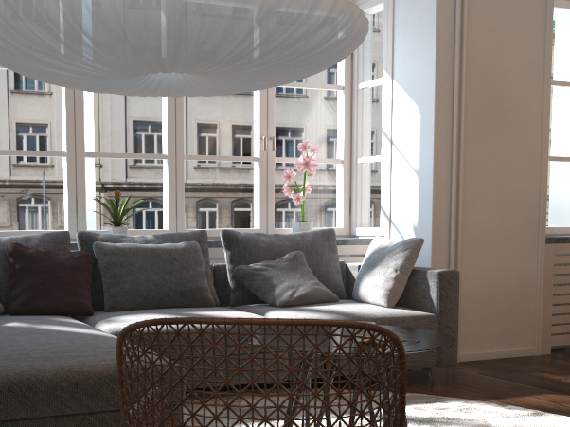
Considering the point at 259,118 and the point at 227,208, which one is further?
the point at 227,208

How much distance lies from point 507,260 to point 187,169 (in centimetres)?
5014

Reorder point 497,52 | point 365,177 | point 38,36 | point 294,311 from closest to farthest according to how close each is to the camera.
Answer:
point 38,36, point 294,311, point 497,52, point 365,177

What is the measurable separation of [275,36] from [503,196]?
340 centimetres

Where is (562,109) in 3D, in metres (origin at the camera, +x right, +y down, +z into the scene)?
(7.10, -2.61, 22.78)

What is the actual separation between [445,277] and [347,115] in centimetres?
190

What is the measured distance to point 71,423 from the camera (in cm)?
283

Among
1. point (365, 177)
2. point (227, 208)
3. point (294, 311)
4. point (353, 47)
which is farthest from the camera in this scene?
point (227, 208)

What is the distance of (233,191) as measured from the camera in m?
55.1

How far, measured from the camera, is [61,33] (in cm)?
264

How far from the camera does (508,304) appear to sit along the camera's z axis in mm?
5802

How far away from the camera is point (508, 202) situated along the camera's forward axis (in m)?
5.80

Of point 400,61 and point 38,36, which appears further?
point 400,61

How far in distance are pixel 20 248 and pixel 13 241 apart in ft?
0.42

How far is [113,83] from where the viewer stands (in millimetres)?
3199

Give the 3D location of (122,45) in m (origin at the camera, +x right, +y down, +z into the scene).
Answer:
(-0.52, -0.53, 2.69)

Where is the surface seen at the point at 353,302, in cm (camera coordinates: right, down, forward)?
(41, 54, 510)

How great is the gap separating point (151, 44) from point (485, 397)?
2761 mm

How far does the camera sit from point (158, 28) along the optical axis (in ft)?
8.50

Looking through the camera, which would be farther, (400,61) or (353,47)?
(400,61)

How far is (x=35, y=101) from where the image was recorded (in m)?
57.2

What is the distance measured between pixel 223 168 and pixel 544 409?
51.5 meters

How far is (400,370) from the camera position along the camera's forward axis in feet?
6.19
